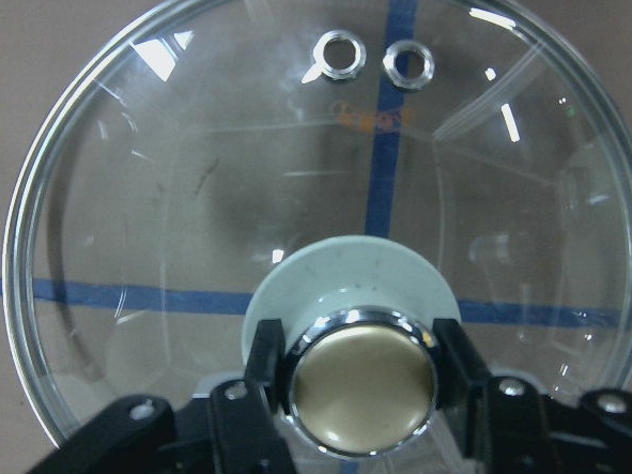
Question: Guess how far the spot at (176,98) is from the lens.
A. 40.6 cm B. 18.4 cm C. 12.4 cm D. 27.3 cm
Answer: B

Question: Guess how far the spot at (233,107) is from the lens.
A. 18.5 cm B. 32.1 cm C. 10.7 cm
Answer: A

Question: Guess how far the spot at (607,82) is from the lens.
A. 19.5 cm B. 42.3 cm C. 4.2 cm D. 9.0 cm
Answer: A

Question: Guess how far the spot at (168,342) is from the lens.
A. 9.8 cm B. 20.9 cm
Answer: B

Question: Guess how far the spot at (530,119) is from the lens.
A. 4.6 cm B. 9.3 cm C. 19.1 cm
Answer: C

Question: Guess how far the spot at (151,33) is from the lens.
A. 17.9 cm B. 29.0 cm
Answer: A

